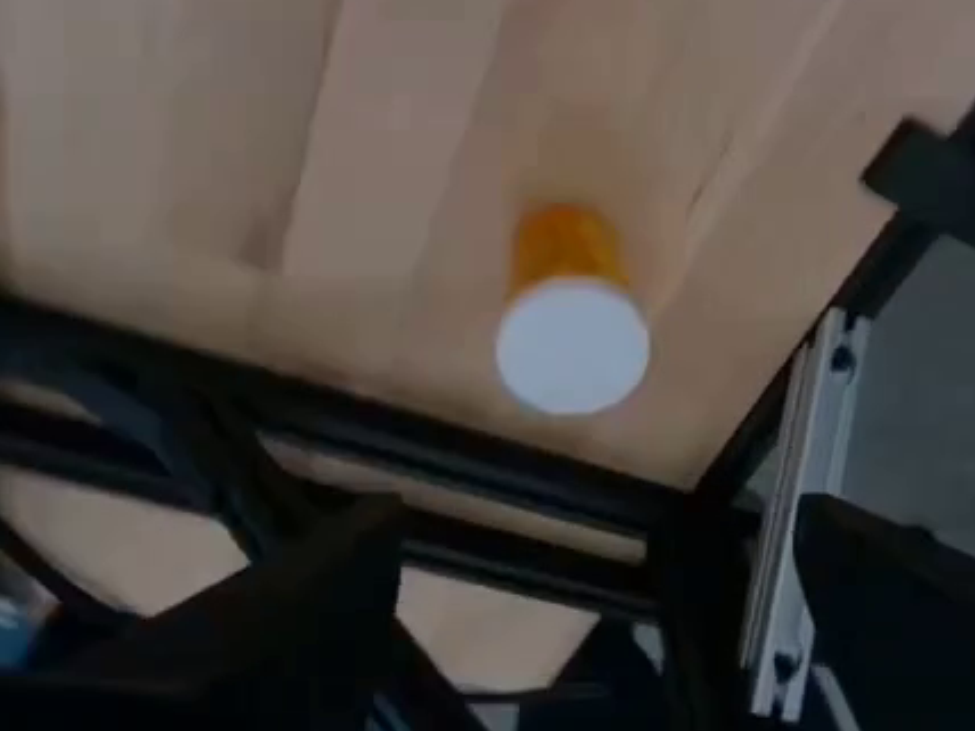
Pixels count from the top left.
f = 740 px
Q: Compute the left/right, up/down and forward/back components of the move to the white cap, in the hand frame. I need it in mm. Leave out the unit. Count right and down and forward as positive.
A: (-2, -1, +111)
